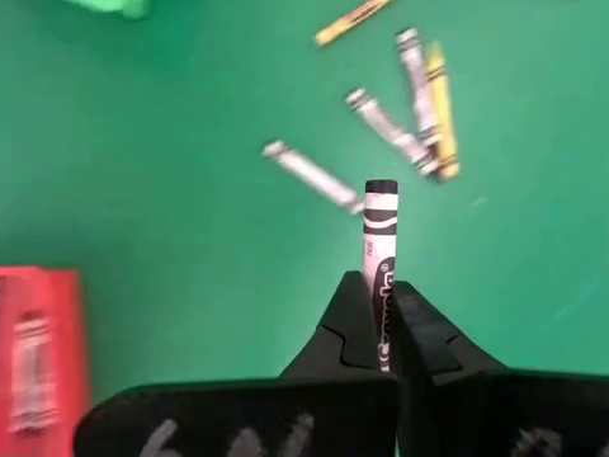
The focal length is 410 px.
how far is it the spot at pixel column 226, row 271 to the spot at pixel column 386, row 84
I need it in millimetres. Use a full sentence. The segment joining the spot at pixel column 226, row 271 and the spot at pixel column 386, row 84 has a length of 169 mm.
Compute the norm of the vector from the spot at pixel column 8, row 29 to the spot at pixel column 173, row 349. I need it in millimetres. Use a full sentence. The estimated distance from the spot at pixel column 173, row 349 to the spot at pixel column 8, row 29 is 227 mm.
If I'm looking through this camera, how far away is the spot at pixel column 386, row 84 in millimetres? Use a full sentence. The distance from the camera to the spot at pixel column 386, row 84 is 284 mm.
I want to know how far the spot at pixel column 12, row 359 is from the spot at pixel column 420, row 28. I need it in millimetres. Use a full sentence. The segment joining the spot at pixel column 12, row 359 and the spot at pixel column 420, row 28 has a length of 361 mm.
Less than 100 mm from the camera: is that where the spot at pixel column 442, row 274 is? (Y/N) N
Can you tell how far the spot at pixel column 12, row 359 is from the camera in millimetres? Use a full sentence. Measured from the camera, the spot at pixel column 12, row 359 is 294 mm away.
